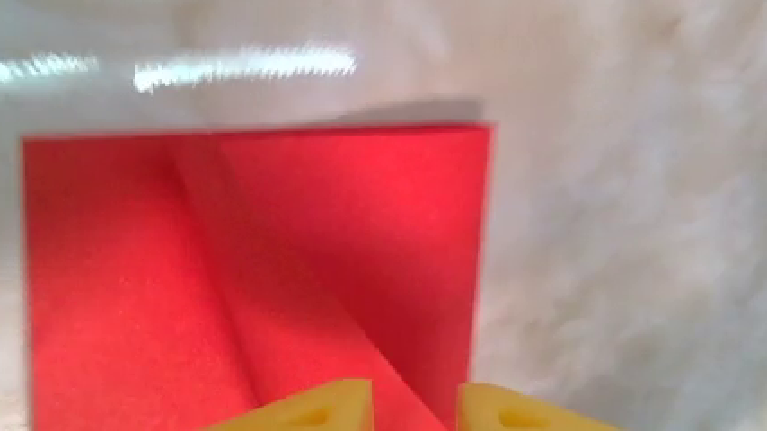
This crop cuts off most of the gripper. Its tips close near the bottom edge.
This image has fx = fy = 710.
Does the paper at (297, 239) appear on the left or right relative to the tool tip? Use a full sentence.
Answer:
Aligning the TCP with the paper at (297, 239) requires a shift to the left.
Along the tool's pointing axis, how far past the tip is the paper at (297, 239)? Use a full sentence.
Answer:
The remaining forward travel before the fingers are even with the paper at (297, 239) is 4.7 cm.
